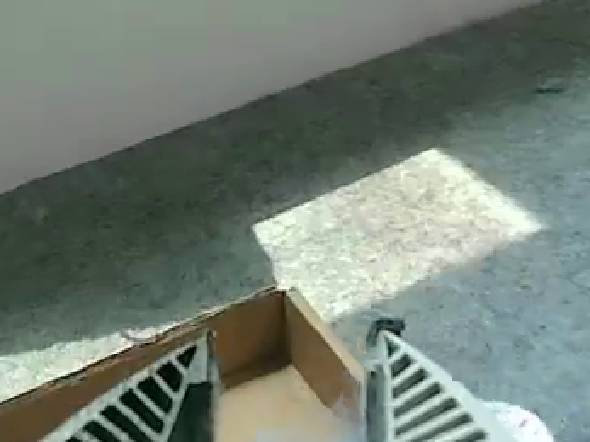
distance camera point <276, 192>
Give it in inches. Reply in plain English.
The distance between the lens and point <276, 192> is 18.0 in.
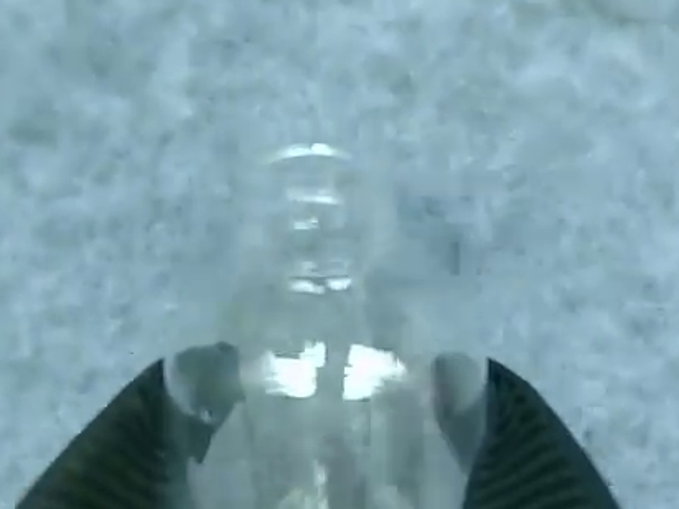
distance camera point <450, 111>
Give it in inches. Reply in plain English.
The distance between the lens and point <450, 111> is 4.3 in.
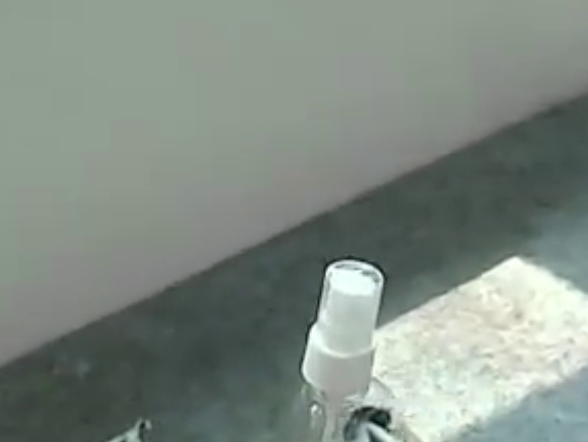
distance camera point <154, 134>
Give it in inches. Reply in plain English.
The distance between the lens and point <154, 134> is 19.4 in.
